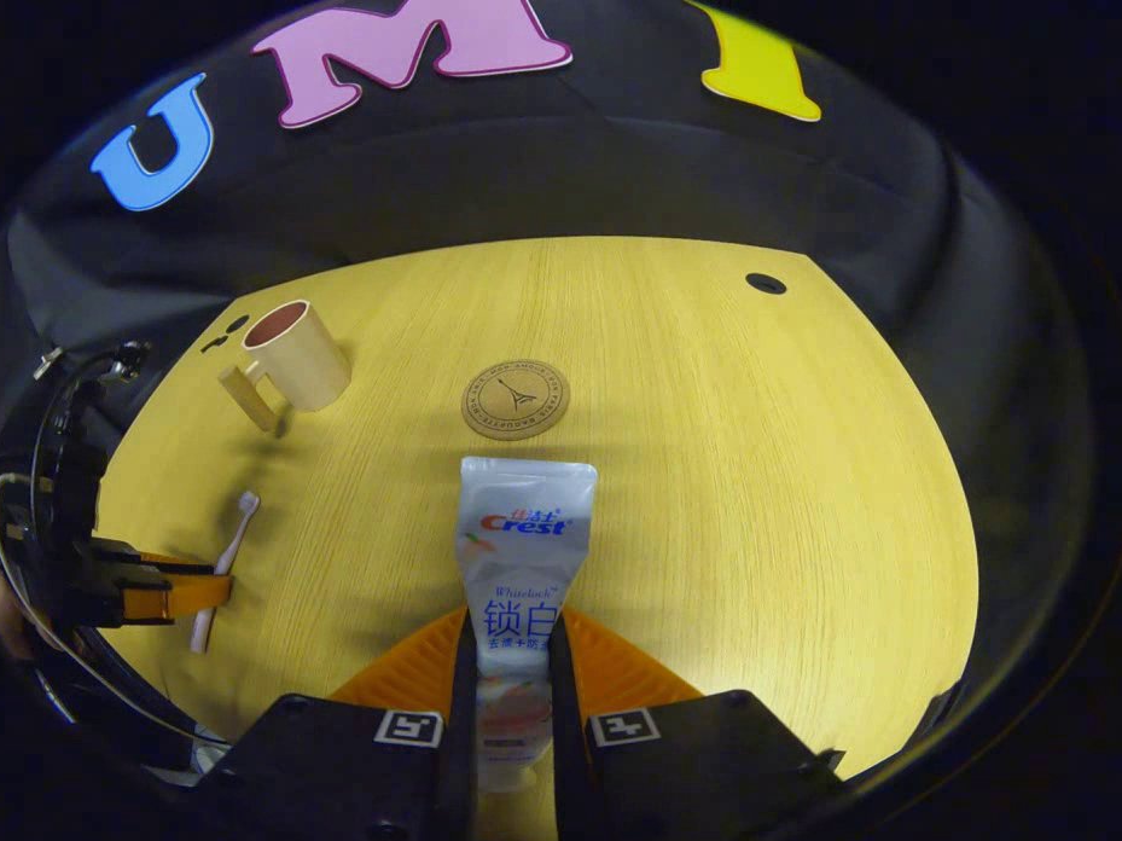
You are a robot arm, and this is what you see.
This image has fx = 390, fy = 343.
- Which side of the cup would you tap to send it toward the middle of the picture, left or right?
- Left.
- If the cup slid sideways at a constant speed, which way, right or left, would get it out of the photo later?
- Right.
